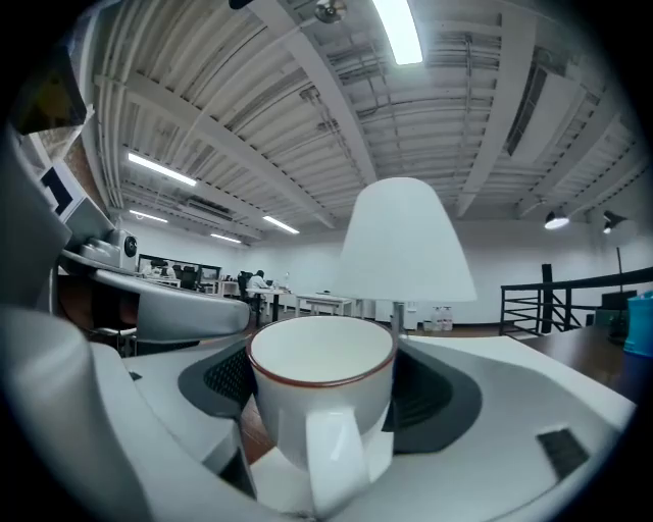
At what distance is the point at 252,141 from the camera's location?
1778mm

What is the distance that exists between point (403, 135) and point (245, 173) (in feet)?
8.85

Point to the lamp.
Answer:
(405, 245)

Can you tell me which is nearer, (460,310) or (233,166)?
(233,166)

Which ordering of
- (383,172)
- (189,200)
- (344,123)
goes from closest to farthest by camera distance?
(344,123) < (383,172) < (189,200)

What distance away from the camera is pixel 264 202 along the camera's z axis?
11.784ft

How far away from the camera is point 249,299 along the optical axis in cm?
340.1

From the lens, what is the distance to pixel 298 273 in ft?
15.41

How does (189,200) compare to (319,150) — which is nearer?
(319,150)

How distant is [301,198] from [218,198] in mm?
1908

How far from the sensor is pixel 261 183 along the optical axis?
2790 millimetres

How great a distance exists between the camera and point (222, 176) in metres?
2.50

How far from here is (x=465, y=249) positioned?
9.021 ft

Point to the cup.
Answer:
(320, 393)

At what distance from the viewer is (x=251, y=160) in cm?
191.8

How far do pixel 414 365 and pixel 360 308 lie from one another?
395.0 cm

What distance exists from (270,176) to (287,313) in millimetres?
3325

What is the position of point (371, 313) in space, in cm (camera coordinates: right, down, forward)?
(115.0, 135.8, 363.0)

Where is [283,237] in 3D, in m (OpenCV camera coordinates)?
(-1.472, -0.767, 5.155)
